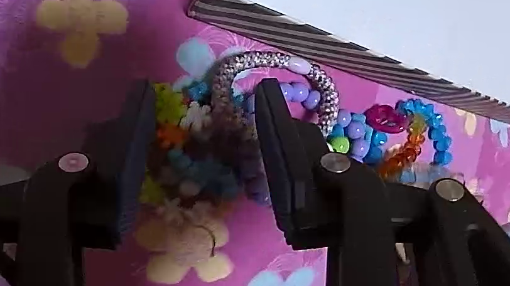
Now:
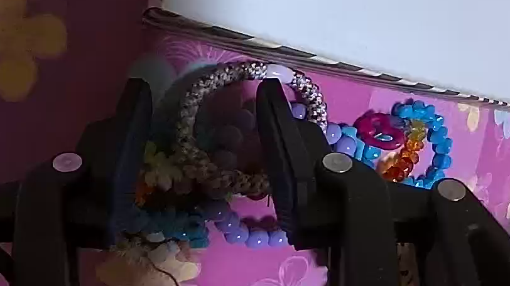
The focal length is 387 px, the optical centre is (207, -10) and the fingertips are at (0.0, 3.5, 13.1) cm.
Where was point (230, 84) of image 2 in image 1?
[259, 67]
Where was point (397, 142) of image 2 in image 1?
[402, 128]
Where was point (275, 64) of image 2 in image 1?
[296, 55]
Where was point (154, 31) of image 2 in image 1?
[199, 22]
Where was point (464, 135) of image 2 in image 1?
[462, 137]
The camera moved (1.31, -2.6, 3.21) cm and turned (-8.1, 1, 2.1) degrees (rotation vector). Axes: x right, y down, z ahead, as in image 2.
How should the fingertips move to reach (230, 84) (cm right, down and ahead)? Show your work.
Match in image 1: (259, 67)
Lens distortion: small
Without the rotation = (259, 67) rotated by (8.1, -1, -2.1) degrees = (253, 9)
Parallax in y = 9 − 84 = -75 px
Pixels from centre = 9 − (-10) = 19 px
Depth = (focal length × move down − pixels from centre × move ahead) / parallax = (387 × (-2.6) − 19 × 3.21) / (-75) = (-1006.2 − 60.99) / (-75) = -1067.19 / (-75) = 14.2 cm
Right of the camera = (x − centre x) × depth / focal length = (230 − 207) × 14.2 / 387 = 0.8 cm
Down from the camera = (y − centre y) × depth / focal length = (84 − (-10)) × 14.2 / 387 = 3.4 cm
From the fingertips = (right, down, depth) − fingertips = (0.8, 3.4, 14.2) − (0.0, 3.5, 13.1) = (0.8, -0.1, 1.1) cm
Would the fingertips close on that exact spot? maybe
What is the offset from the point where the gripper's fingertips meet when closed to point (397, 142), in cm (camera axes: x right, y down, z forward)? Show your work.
Match in image 1: (402, 128)
Lens distortion: large, but it mostly cancels out here
Without the rotation = (402, 128) rotated by (8.1, -1, -2.1) degrees = (390, 61)
Parallax in y = 61 − 142 = -81 px
Pixels from centre = 61 − (-10) = 71 px
Depth = (focal length × move down − pixels from centre × move ahead) / parallax = (387 × (-2.6) − 71 × 3.21) / (-81) = (-1006.2 − 227.91) / (-81) = -1234.11 / (-81) = 15.2 cm
Right of the camera ≈ 8.7 cm
Down from the camera ≈ 7.0 cm
From the fingertips = (right, down, depth) − fingertips = (8.7, 7.0, 15.2) − (0.0, 3.5, 13.1) = (8.7, 3.5, 2.1) cm
Would the fingertips close on that exact spot? no
